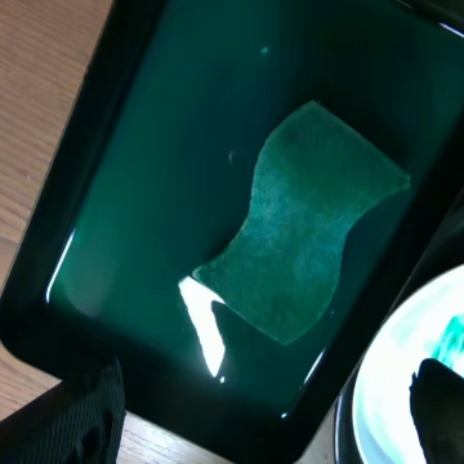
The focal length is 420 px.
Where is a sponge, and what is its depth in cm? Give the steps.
Location: (326, 175)
Opposite edges: (237, 312), (357, 133)
Apparent size = sqrt((357 - 237)^2 + (312 - 133)^2) = 216 px
Physical size: about 12.6 cm
Depth = focal length * physical size / apparent size = 420 * 12.6 / 216 = 24.5 cm
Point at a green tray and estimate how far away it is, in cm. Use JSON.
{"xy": [206, 66], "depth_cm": 23.5}
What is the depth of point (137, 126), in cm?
24.3
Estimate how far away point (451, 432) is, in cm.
8.1
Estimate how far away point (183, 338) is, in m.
0.27
